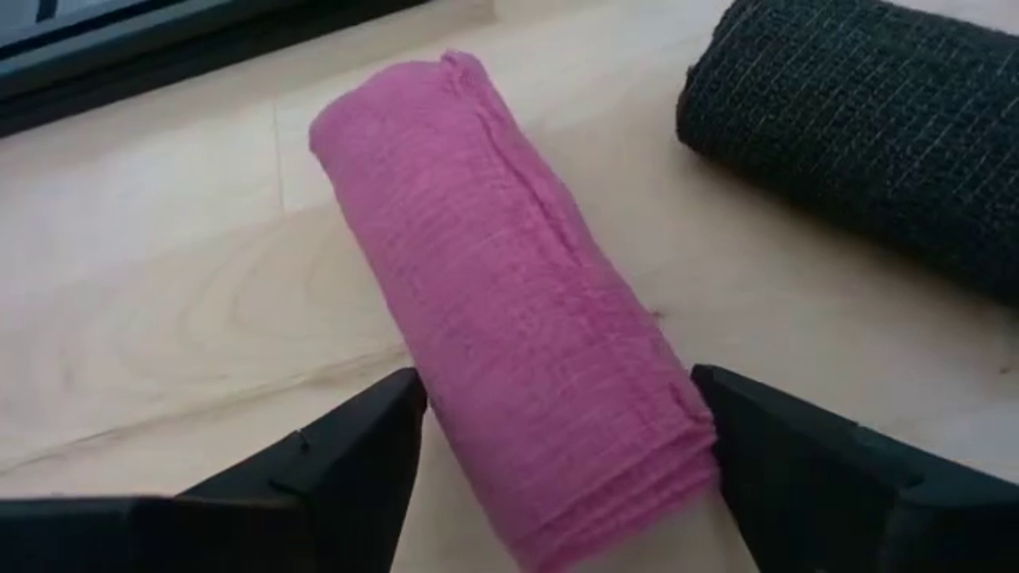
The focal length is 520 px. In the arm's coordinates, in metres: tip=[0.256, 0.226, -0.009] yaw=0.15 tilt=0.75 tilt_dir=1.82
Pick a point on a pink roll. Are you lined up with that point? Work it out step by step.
Pink roll: at (510, 303)
Where the gripper would land if lowered straight down: (561, 382)
Error right in the image ≈ -0.009 m
Error up in the image ≈ 0.008 m
Image right, in the arm's axes = (cos(yaw), sin(yaw)) = (cos(0.15), sin(0.15)) = (0.989, 0.149)
Image up, in the arm's axes = (-sin(yaw), cos(yaw)) = (-0.149, 0.989)
Move = error right × image right + error up × image up = -0.009 × (0.989, 0.149) + 0.008 × (-0.149, 0.989) = (-0.010, 0.007) m
Target = tip + move = (0.256, 0.226) + (-0.010, 0.007) = (0.246, 0.233) m
Distance to move = √((-0.010)² + 0.007²) = 0.012 m
Lined up (within 0.02 m)? 0.012 < 0.02, so yes
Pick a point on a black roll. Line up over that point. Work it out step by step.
Black roll: at (862, 129)
Where the gripper would land if lowered straight down: (561, 382)
Error right in the image ≈ 0.061 m
Error up in the image ≈ 0.043 m
Image right, in the arm's axes = (cos(yaw), sin(yaw)) = (cos(0.15), sin(0.15)) = (0.989, 0.149)
Image up, in the arm's axes = (-sin(yaw), cos(yaw)) = (-0.149, 0.989)
Move = error right × image right + error up × image up = 0.061 × (0.989, 0.149) + 0.043 × (-0.149, 0.989) = (0.054, 0.052) m
Target = tip + move = (0.256, 0.226) + (0.054, 0.052) = (0.310, 0.278) m
Distance to move = √(0.054² + 0.052²) = 0.075 m
Lined up already (within 0.02 m)? 0.075 ≥ 0.02, so no
